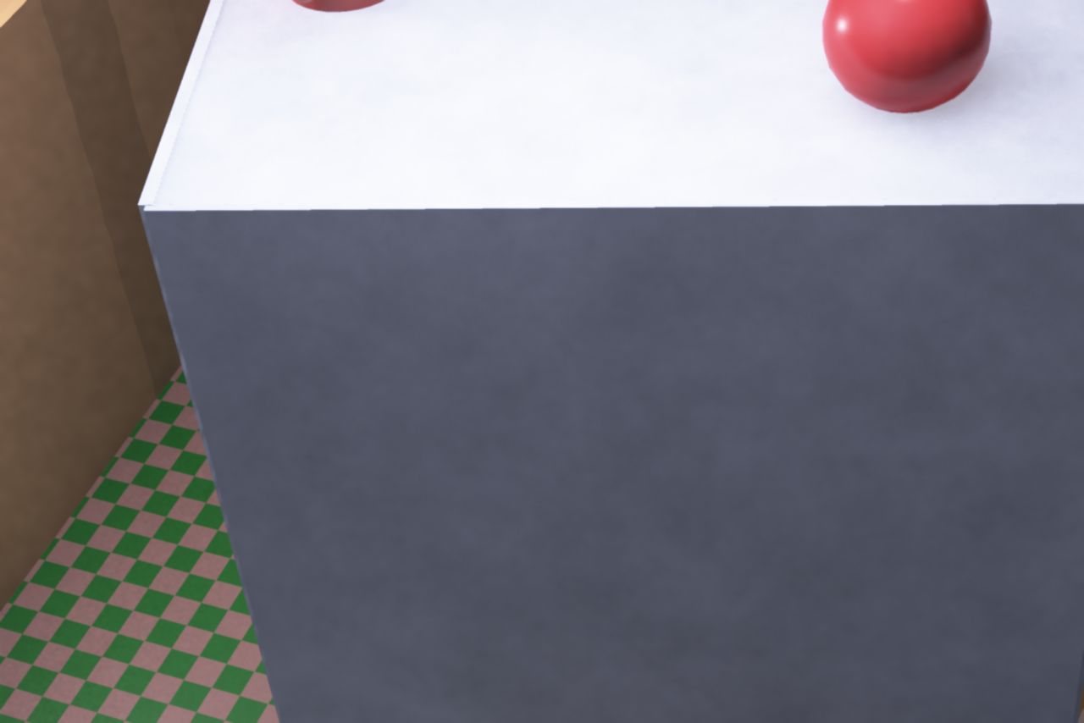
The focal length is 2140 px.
Which is nearer in depth, the surface at column 269, row 720 or the surface at column 666, row 611? The surface at column 666, row 611 is closest.
Distance from the surface at column 666, row 611 to the surface at column 266, row 712? Roughly is fine. I get 39 centimeters.
How far into the scene is the surface at column 266, row 712, counting from the camera? Roughly is fine. Close to 140 centimeters.
Which has the larger depth value, the surface at column 520, row 37 or the surface at column 194, row 637? The surface at column 194, row 637 is further away.
